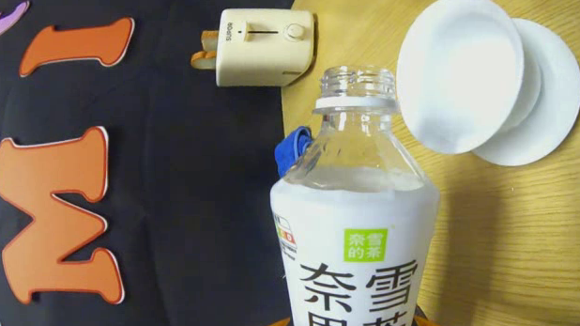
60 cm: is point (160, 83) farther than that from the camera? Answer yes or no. No.
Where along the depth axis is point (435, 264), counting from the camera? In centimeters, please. About 17.1 cm.
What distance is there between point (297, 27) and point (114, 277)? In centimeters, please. About 44.0 cm.
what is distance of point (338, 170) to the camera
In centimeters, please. About 8.2 cm.
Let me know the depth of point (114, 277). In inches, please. About 13.8 in.
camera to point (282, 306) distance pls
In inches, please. About 16.5 in.
